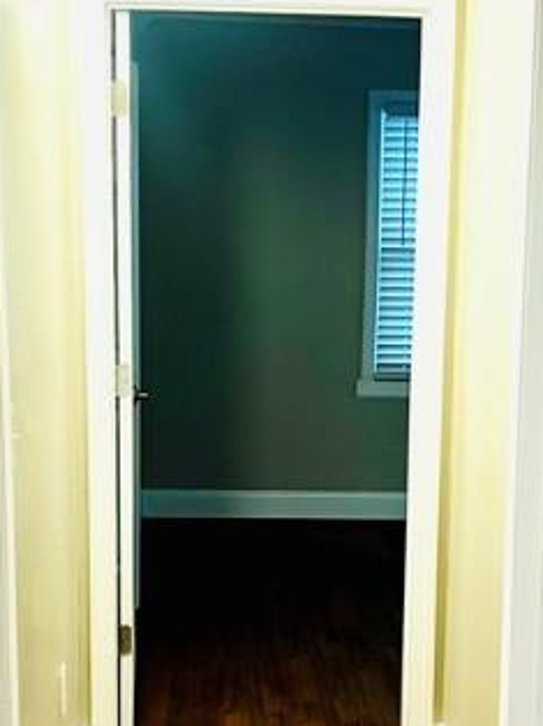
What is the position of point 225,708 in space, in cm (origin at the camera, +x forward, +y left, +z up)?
(359, 14, -108)

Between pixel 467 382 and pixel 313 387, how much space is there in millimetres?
3037

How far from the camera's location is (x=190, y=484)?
5.93m

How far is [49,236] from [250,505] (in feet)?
11.5

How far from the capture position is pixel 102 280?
302 cm

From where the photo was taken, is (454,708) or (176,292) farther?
(176,292)

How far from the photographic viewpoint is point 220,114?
564 cm

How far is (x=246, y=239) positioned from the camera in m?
5.74

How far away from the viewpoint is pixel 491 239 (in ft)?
8.69

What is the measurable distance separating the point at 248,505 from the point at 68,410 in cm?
311

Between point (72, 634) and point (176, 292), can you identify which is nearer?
point (72, 634)

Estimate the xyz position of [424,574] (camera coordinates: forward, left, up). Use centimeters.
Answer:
(308, -41, -57)

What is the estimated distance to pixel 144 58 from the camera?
5569mm

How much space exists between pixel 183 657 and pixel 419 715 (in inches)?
44.3

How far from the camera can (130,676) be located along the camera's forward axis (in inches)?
128

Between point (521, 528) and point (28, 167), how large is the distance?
4.05ft

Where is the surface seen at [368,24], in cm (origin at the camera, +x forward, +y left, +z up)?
(541, -45, 155)

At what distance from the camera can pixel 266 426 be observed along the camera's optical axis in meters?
5.89

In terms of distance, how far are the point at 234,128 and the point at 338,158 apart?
1.71ft

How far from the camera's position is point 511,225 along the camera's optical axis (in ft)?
8.03

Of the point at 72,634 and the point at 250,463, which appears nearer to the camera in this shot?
the point at 72,634
